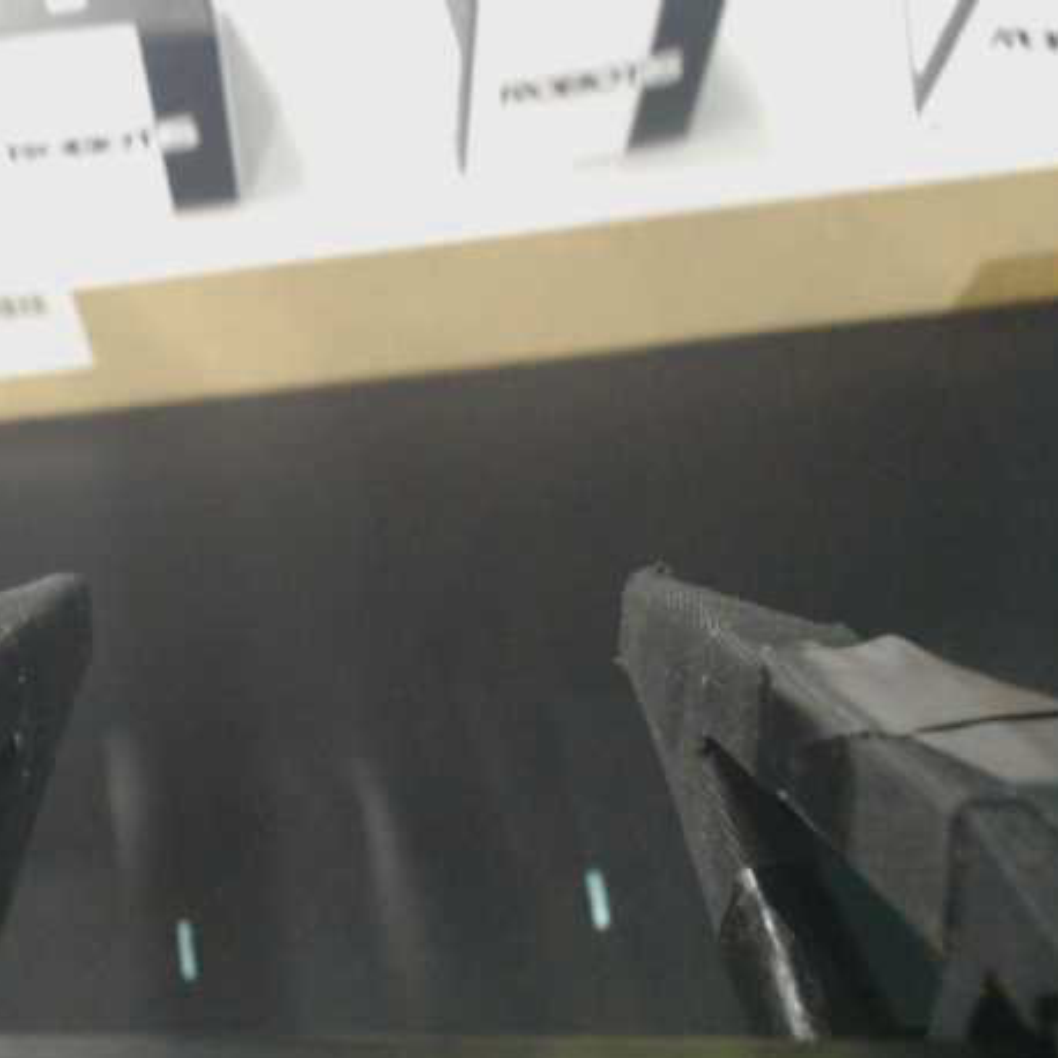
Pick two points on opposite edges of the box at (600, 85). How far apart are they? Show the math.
True size: about 4.7 cm
Edges: (465, 85), (701, 85)
Size in the image = 701 - 465 = 236 px
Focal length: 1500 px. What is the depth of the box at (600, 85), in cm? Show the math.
Distance = focal length * true size / size in the image = 1500 * 4.7 / 236 = 29.9 cm
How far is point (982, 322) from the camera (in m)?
0.417
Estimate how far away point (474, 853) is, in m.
0.363
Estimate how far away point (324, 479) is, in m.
0.402
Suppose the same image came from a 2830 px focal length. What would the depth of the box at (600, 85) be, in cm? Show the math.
Distance = focal length * true size / size in the image = 2830 * 4.7 / 236 = 56.4 cm
